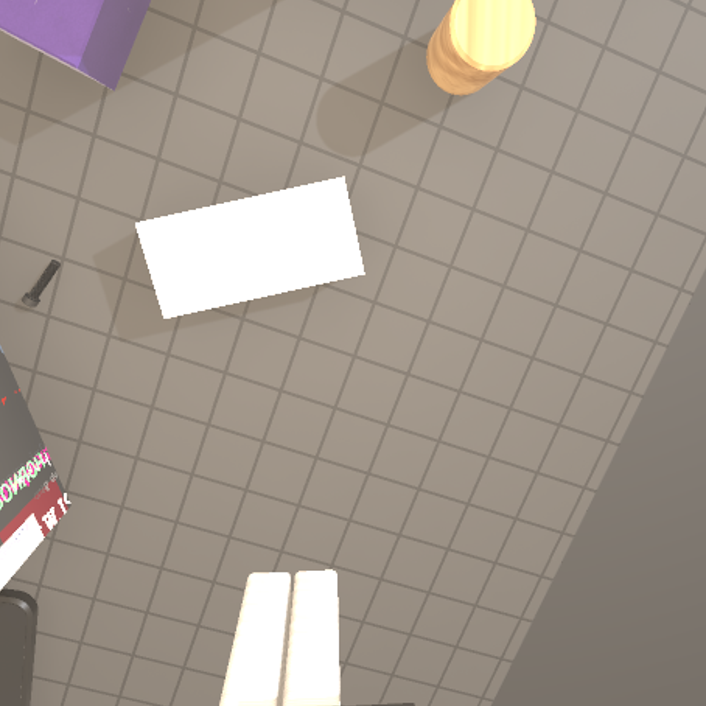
<question>what in-plane offset gets the end effector aligned with the bolt in the wrist cam view
A: left 11.0 cm and up 5.2 cm B: right 11.0 cm and up 5.2 cm C: right 11.0 cm and down 5.2 cm D: left 11.0 cm and down 5.2 cm</question>
<answer>A</answer>
<question>From the wrist cam's point of view, where is the block at (x=67, y=8) relative to the gripper's aim, horizontally and vertically?
A: left 7.5 cm and up 14.5 cm B: left 7.5 cm and down 14.5 cm C: right 7.5 cm and up 14.5 cm D: right 7.5 cm and down 14.5 cm</question>
<answer>A</answer>
<question>Is the block at (x=251, y=248) on the gripper's line, within 3 cm?
A: Yes B: No</question>
<answer>B</answer>
<question>How far to the side of the end effector does the cylinder lie?
A: left 5.9 cm B: right 5.9 cm</question>
<answer>B</answer>
<question>In the wrist camera image, does the gripper need to move up or down to point straight at the cylinder?
A: up B: down</question>
<answer>A</answer>
<question>If the end effector should aim straight at the point at (x=338, y=140), what in-plane move is needed?
A: right 1.2 cm and down 11.0 cm B: right 1.2 cm and up 11.0 cm</question>
<answer>B</answer>
<question>Which side would I find the point at (x=395, y=0) on relative to my fingers, left or right?
A: left B: right</question>
<answer>B</answer>
<question>Sideways, where's the point at (x=22, y=129) compared to the fingertips?
A: left 11.2 cm B: right 11.2 cm</question>
<answer>A</answer>
